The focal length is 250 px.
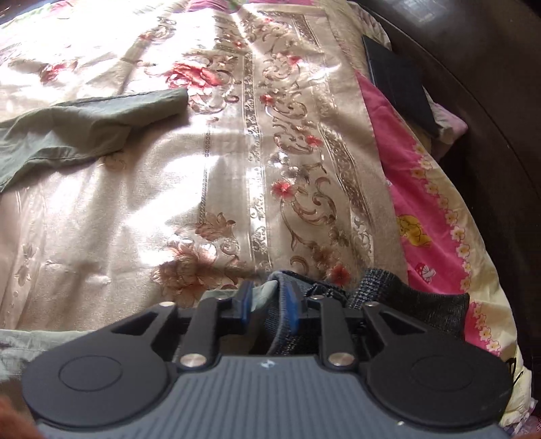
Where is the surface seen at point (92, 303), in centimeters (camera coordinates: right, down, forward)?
(-14.6, 6.5, 16.6)

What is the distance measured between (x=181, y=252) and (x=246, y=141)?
0.501ft

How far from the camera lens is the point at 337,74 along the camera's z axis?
32.9 cm

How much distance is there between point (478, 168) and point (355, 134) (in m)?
0.327

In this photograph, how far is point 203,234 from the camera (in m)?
0.211

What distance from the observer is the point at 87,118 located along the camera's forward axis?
0.711 ft

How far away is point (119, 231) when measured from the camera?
206 millimetres

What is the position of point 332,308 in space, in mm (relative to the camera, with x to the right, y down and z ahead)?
(25, 31, 88)

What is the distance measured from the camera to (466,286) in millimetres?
264

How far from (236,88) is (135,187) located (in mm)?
220

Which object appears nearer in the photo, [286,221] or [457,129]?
[286,221]

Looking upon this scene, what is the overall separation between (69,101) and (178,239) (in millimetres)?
276

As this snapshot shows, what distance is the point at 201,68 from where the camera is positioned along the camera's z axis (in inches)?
13.32

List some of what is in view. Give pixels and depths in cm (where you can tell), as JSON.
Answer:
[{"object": "dark headboard", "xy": [490, 101]}, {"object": "pink cartoon-print sheet", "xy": [423, 209], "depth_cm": 29.0}]

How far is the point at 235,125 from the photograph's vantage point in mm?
294

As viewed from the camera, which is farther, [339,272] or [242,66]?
[242,66]

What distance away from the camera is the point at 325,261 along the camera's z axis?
234 millimetres

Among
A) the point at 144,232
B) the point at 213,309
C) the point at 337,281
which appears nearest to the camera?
the point at 213,309
